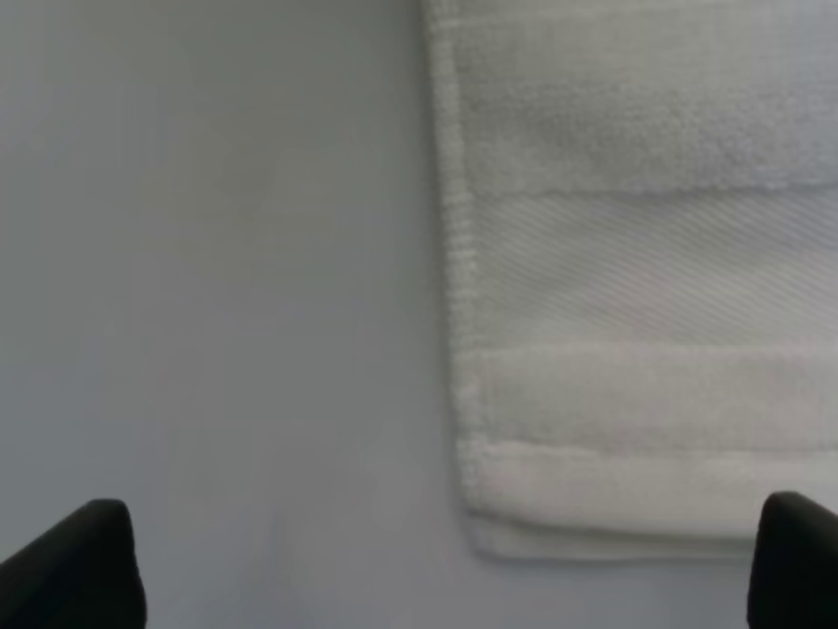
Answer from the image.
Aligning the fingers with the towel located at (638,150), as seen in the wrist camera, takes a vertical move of 1.9 inches up.
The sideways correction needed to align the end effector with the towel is 1.4 inches to the right.
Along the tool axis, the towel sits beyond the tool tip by 1.5 inches.
